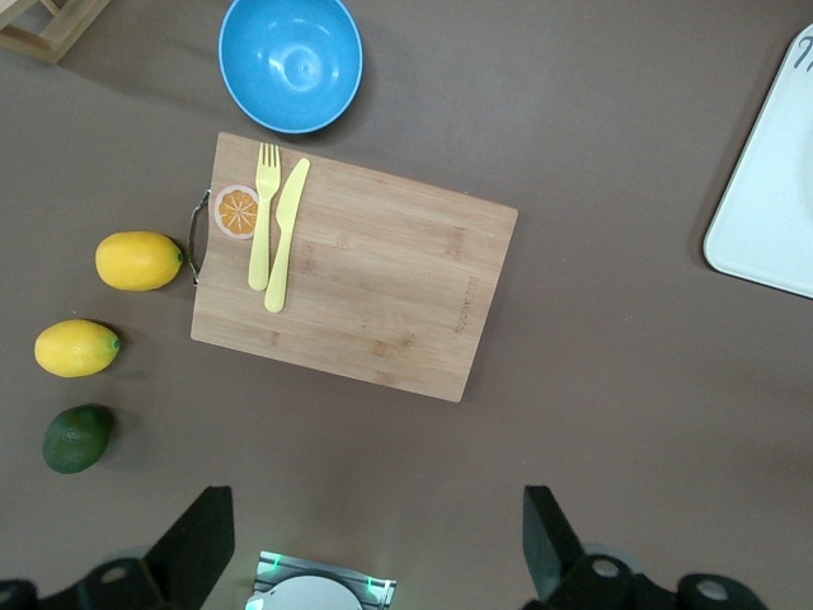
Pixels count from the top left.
1. Which side would I find the orange @ <235, 203> on relative to my fingers, left or right?
left
2. Is the arm lined up on the wooden cutting board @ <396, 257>, give or take 1.6 inches?
No.
3. how far is the wooden cutting board in front of gripper along the direction its pointing
(in inches)
15.5
4. Along the approach axis only, how far from the fingertips to the orange @ <235, 203>, in inches?
15.0
